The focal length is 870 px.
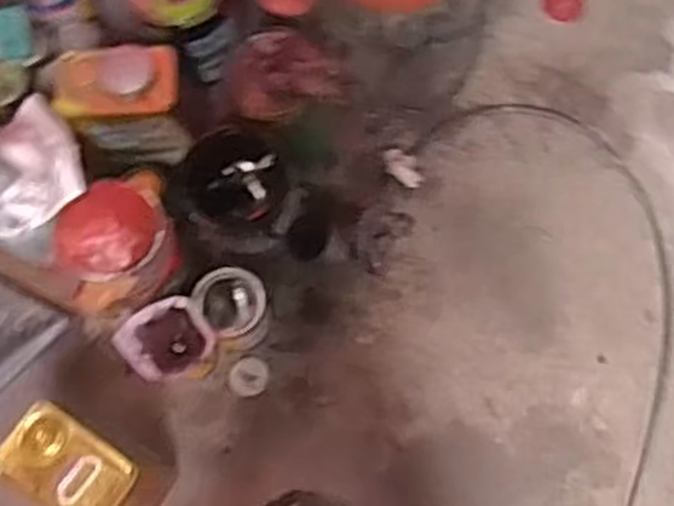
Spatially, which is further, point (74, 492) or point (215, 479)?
point (215, 479)

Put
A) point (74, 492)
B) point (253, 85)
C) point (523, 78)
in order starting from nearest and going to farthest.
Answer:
point (74, 492), point (253, 85), point (523, 78)

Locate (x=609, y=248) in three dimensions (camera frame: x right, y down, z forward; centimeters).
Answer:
(46.8, -0.7, 143.7)

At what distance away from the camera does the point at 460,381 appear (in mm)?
1406

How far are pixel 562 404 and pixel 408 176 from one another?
0.46m

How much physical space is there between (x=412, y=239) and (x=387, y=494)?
417mm

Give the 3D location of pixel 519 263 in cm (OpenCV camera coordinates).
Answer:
(31.1, 1.8, 143.5)

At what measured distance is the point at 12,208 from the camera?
50.39 inches

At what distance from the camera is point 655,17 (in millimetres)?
1535

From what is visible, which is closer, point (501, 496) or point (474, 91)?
point (501, 496)

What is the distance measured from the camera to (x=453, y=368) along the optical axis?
55.66 inches

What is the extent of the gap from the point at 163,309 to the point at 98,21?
1.817 ft

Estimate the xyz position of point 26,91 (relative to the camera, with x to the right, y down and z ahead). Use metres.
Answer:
(-0.471, -0.251, 1.417)

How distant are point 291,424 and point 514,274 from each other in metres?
0.44

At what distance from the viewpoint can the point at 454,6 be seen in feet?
5.00

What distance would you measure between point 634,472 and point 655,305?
27.8cm

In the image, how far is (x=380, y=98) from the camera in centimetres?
153.9

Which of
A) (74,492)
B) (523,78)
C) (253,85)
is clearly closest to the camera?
(74,492)

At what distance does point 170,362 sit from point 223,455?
0.20 metres

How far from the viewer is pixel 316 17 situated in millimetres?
1485

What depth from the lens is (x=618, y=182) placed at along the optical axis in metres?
1.45

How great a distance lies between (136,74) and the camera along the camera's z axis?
1.27 metres
